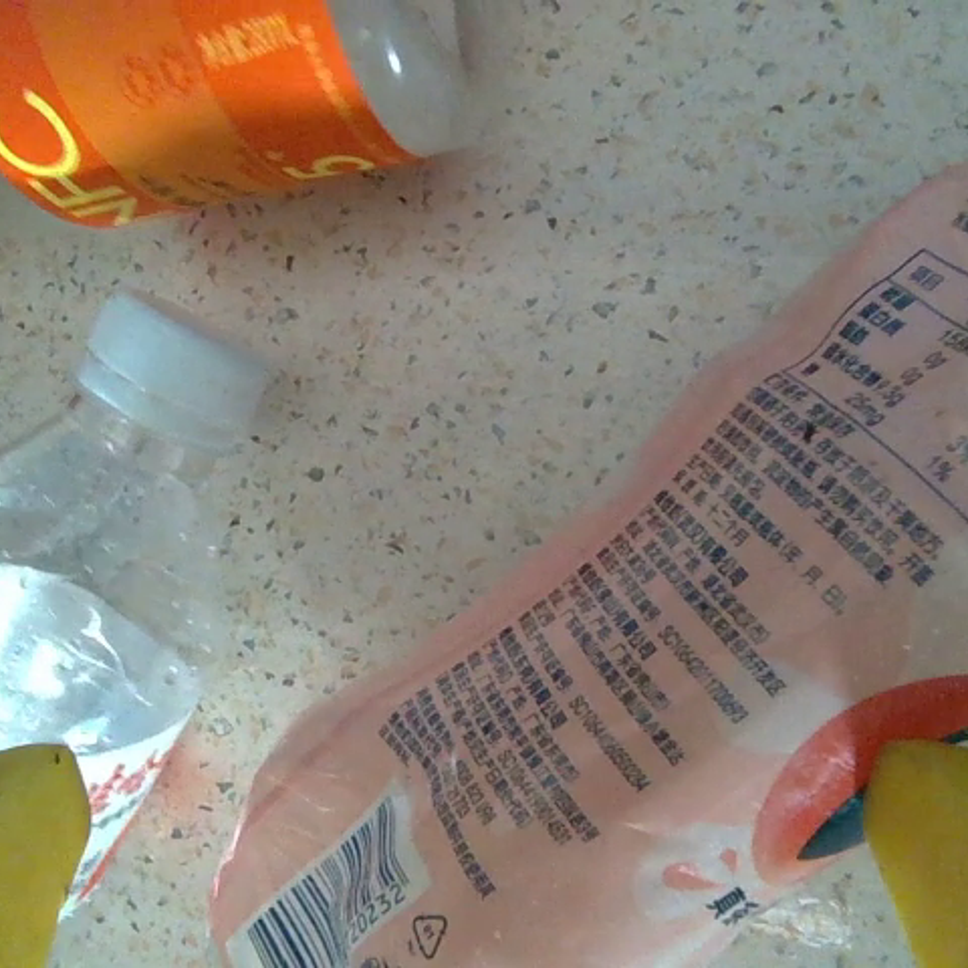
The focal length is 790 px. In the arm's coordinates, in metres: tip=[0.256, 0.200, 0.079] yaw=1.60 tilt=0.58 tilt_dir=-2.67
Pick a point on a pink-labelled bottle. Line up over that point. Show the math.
Pink-labelled bottle: at (662, 666)
Spot straight below the gripper: (492, 765)
Offset right in the picture: about 0.021 m
Offset up in the picture: about 0.013 m
Picture right, in the arm's axes = (cos(yaw), sin(yaw)) = (cos(1.60), sin(1.60)) = (-0.029, 1.000)
Picture up, in the arm's axes = (-sin(yaw), cos(yaw)) = (-1.000, -0.029)
Move = offset right * picture right + offset up * picture up = 0.021 * (-0.029, 1.000) + 0.013 * (-1.000, -0.029) = (-0.014, 0.021) m
Target = tip + move = (0.256, 0.200) + (-0.014, 0.021) = (0.242, 0.221) m
Distance to move = sqrt((-0.014)^2 + 0.021^2) = 0.025 m
Lined up already (within 0.02 m)? 0.025 >= 0.02, so no
